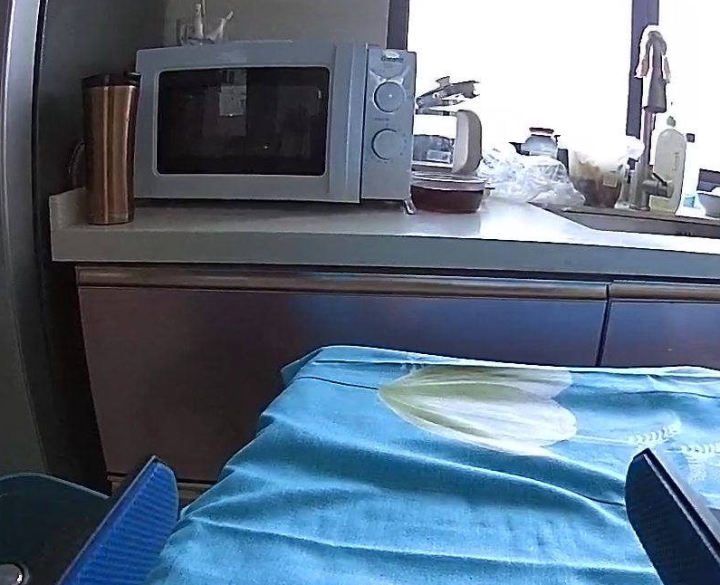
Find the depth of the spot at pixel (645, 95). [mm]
947mm

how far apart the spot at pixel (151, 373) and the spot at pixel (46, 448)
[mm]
188mm

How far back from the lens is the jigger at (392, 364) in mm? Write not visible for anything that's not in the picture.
not visible

